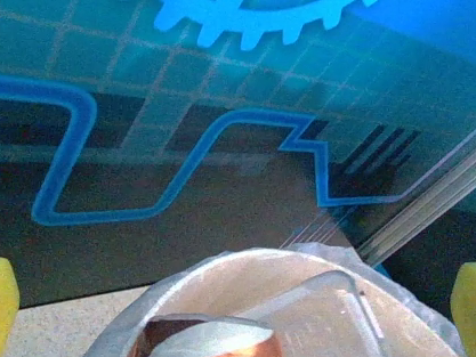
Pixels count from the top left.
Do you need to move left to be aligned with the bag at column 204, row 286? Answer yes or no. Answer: yes
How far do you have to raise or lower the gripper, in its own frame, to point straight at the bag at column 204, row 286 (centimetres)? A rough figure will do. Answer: down 11 cm
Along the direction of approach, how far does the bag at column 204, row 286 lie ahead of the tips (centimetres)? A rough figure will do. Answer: approximately 10 cm
